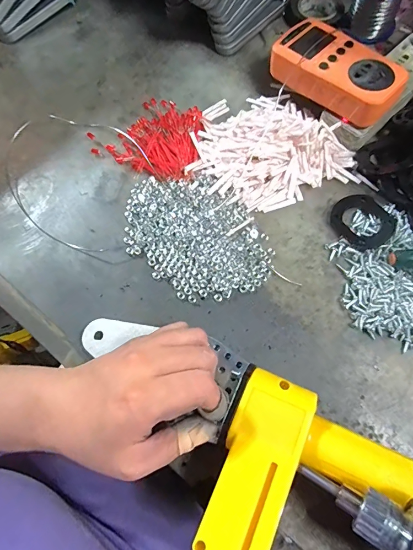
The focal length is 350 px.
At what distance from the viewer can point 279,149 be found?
345mm

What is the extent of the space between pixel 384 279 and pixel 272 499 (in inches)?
7.86

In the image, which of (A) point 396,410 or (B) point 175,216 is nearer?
(A) point 396,410

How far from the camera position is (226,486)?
22.5 cm

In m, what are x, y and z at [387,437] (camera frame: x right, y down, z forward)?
(0.141, 0.126, 0.273)

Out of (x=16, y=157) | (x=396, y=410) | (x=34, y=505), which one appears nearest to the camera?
(x=34, y=505)

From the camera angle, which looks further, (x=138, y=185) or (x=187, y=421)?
(x=138, y=185)

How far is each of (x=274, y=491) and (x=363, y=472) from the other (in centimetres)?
5.8

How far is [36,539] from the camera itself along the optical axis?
0.202m

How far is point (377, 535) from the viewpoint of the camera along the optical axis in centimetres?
19.5

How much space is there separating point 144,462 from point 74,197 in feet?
0.837

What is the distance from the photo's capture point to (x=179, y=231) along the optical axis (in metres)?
0.336

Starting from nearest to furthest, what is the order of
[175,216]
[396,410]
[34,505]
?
1. [34,505]
2. [396,410]
3. [175,216]

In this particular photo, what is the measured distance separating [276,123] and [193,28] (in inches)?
7.65

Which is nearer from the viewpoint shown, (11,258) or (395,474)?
(395,474)

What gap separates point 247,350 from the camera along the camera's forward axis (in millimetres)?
303

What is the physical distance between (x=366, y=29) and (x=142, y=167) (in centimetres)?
33.1

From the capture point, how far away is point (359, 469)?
0.225m

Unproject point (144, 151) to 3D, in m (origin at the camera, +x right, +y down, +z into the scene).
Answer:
(-0.064, -0.130, 0.364)

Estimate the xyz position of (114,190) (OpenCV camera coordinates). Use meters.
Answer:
(-0.095, -0.088, 0.362)

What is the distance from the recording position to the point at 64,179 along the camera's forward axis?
1.206ft

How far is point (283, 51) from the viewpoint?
0.333m

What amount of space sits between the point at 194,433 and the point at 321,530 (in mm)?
121
